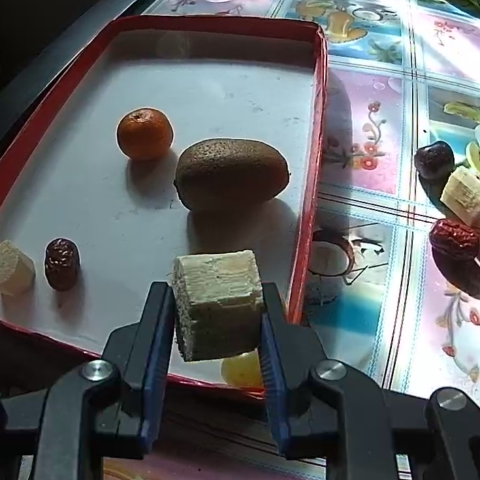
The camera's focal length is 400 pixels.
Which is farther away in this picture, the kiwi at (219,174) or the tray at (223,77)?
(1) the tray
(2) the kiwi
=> 1
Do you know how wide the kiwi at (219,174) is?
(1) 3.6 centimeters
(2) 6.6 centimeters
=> 1
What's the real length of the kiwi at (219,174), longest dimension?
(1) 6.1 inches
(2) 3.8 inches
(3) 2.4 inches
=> 3
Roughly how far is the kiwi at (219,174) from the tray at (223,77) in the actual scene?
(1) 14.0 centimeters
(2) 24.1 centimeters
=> 1
